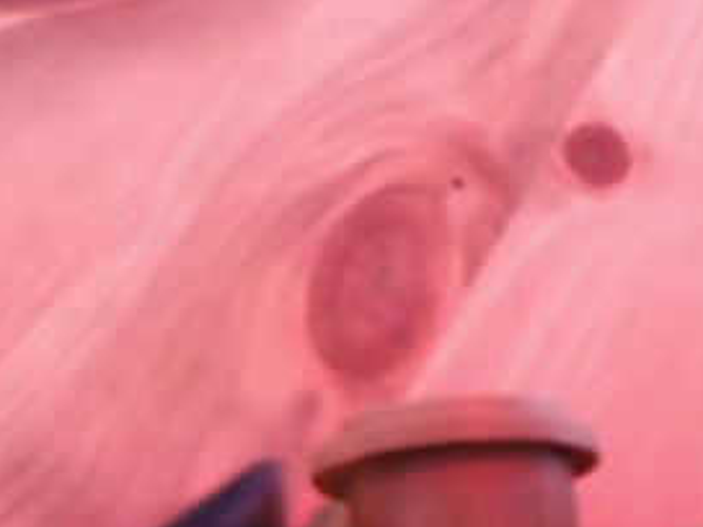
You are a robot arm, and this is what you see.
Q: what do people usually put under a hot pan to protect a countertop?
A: a trivet
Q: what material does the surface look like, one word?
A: Wood
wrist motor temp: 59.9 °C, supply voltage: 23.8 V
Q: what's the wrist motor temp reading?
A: The wrist motor temperature is 59.9 °C.
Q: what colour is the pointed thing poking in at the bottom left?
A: dark blue or purple
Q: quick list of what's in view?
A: A reddish cup-like object with a thick rim, part of a dark pointed object, and a pink-tinted wood surface with knots.
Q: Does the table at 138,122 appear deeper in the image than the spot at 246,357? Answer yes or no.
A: yes
